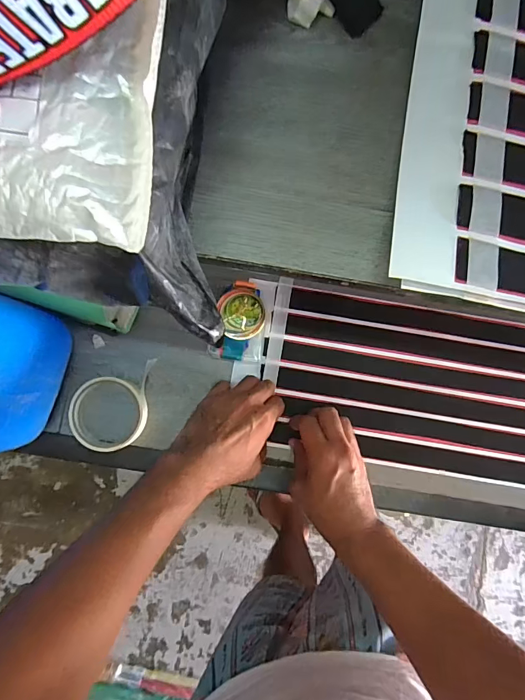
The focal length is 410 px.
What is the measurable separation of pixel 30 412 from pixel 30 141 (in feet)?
1.286

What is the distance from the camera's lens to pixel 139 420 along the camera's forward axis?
522 mm

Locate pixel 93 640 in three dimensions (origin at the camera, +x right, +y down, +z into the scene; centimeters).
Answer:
(-10.9, 19.0, 27.8)

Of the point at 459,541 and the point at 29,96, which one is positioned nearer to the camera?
the point at 29,96

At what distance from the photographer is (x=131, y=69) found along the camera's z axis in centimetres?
15.5

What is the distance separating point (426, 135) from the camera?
242 mm

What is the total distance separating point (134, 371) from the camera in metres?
0.538

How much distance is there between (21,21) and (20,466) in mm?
1463

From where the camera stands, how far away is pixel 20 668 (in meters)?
0.250

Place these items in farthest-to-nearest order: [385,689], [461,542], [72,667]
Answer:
[461,542], [385,689], [72,667]

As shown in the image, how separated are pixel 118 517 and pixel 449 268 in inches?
12.30

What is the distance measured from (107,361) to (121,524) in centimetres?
25.1

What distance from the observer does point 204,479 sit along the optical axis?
392mm

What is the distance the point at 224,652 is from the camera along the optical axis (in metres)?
0.507

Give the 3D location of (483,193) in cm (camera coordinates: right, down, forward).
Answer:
(13.1, -9.3, 23.5)

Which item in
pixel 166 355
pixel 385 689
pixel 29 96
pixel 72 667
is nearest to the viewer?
pixel 29 96

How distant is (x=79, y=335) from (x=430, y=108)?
46.1 cm

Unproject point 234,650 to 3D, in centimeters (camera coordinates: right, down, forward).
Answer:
(-3.2, 35.6, 49.6)

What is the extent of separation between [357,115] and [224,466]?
12.68 inches

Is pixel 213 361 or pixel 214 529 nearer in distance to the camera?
pixel 213 361

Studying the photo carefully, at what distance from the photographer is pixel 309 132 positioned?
10.22 inches

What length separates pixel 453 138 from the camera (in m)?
0.241

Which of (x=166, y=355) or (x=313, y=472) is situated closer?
(x=313, y=472)
